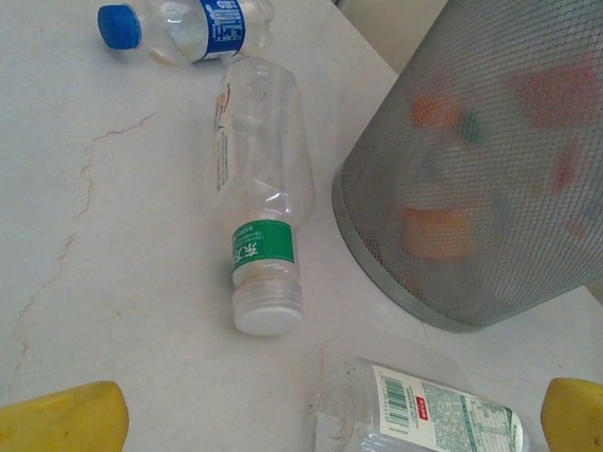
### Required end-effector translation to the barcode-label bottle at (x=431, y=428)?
Right: 5.1 cm / down: 10.1 cm / forward: 8.0 cm

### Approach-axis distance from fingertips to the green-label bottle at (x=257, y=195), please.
About 17.9 cm

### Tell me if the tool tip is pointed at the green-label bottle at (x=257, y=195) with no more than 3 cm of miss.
No

